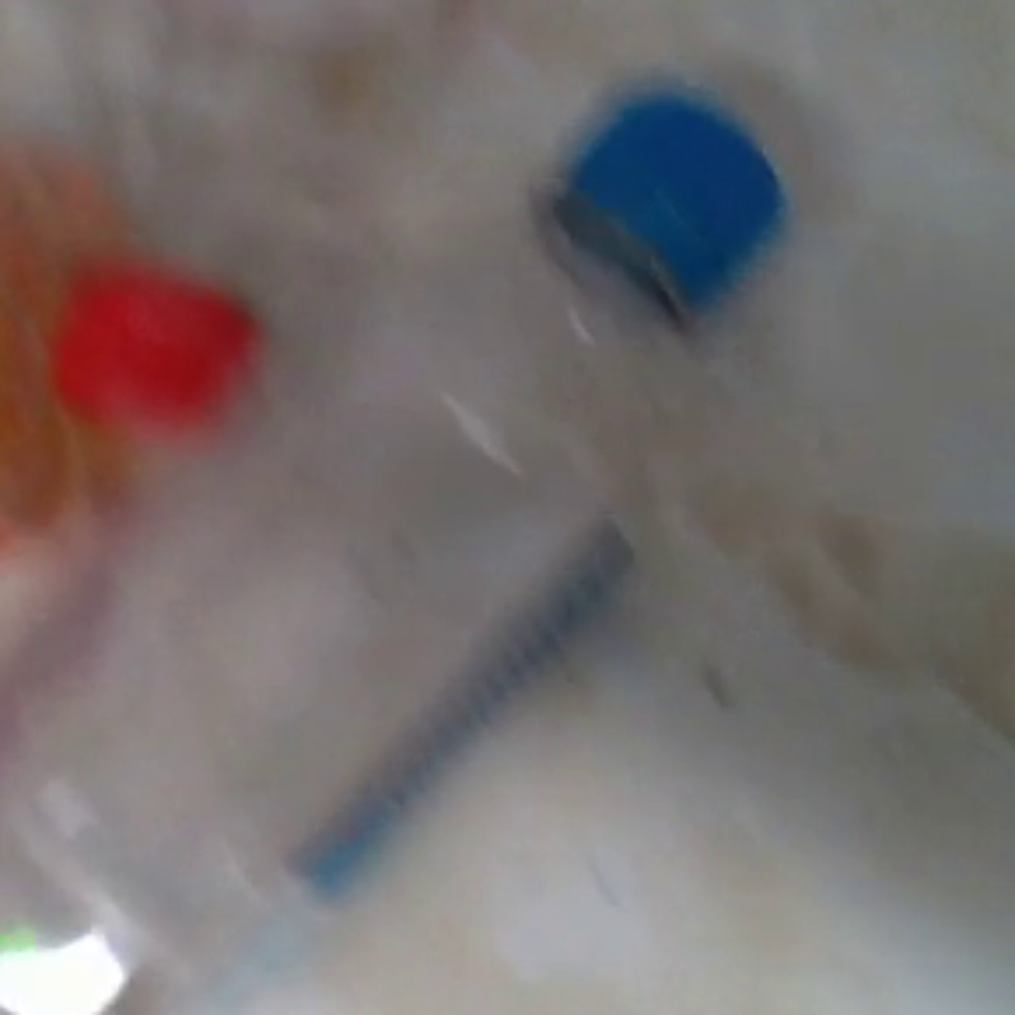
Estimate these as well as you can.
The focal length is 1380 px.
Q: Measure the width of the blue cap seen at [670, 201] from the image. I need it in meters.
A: Approximately 0.028 m.
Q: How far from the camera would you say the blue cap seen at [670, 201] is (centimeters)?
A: Approximately 18.6 cm.
